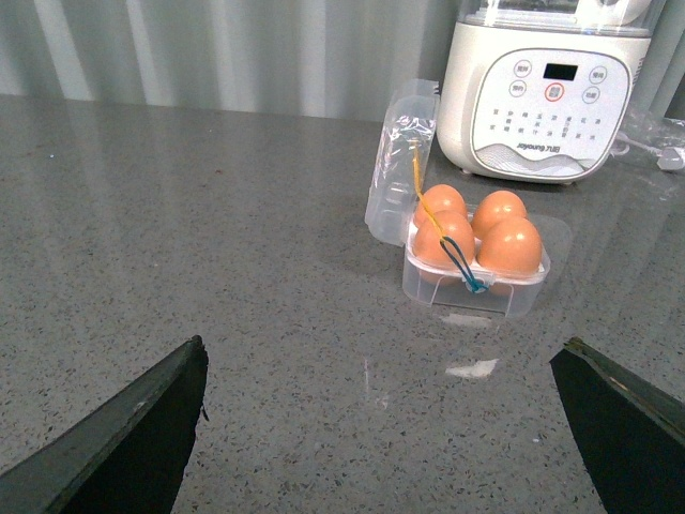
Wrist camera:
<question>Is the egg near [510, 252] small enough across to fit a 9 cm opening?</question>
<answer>yes</answer>
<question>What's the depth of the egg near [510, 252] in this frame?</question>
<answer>28.5 cm, roughly.</answer>
